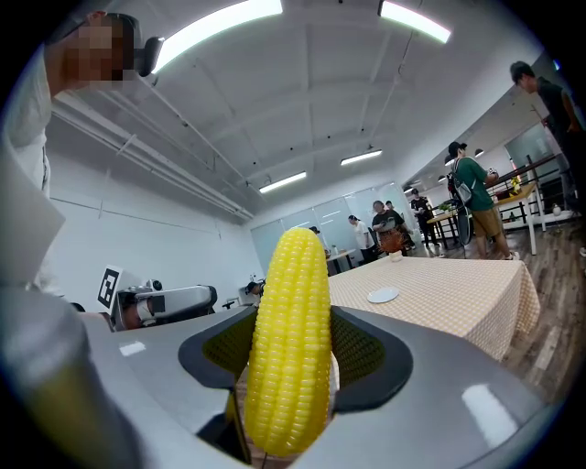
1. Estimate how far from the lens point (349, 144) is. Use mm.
Approximately 3209 mm.
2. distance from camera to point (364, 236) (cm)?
Approximately 313.9 cm.
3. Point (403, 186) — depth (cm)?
Approximately 394.5 cm.
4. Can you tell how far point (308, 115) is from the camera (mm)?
Approximately 2330 mm.
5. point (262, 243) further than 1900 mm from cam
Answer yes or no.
Yes.
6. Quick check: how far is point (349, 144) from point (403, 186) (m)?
Approximately 2.570 m.
